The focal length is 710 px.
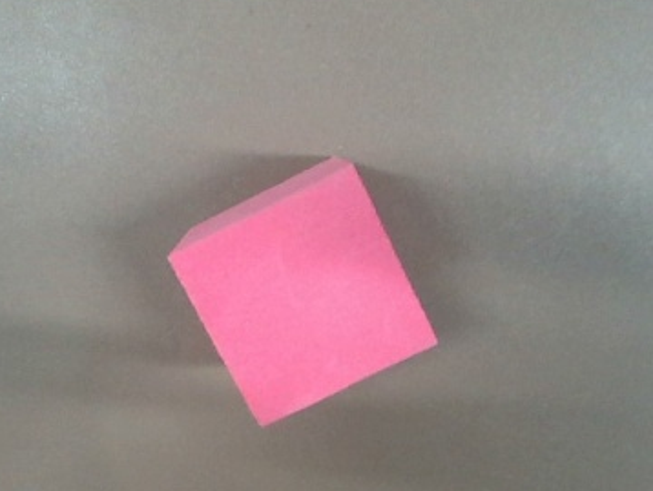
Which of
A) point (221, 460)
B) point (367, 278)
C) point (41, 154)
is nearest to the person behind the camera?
point (367, 278)

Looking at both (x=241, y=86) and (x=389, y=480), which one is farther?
(x=389, y=480)

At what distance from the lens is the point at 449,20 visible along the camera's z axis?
25.5 centimetres

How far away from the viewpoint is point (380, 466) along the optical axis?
0.912ft

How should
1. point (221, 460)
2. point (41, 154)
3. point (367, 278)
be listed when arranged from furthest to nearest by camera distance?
point (221, 460) → point (41, 154) → point (367, 278)

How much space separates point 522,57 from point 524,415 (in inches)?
5.30

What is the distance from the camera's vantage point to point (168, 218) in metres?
0.257

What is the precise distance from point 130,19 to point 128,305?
10.2cm

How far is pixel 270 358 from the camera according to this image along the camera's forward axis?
206 millimetres

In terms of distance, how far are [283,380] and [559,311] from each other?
122 millimetres

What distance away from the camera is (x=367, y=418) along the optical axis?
0.901ft

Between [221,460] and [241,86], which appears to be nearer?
[241,86]

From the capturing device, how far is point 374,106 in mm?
257

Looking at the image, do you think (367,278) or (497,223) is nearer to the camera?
(367,278)

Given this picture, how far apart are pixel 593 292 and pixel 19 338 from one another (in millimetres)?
219

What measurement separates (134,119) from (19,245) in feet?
0.207

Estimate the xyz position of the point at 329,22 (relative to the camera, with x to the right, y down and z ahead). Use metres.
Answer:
(0.001, -0.077, 0.252)

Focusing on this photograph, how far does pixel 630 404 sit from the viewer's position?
28.2cm

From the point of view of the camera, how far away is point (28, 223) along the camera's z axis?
25.3 centimetres

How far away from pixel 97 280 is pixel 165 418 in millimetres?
60

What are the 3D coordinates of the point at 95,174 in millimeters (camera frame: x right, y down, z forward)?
(-83, -26, 253)

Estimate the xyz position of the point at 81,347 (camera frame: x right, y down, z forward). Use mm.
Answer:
(-93, 39, 262)

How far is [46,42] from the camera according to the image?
0.245m
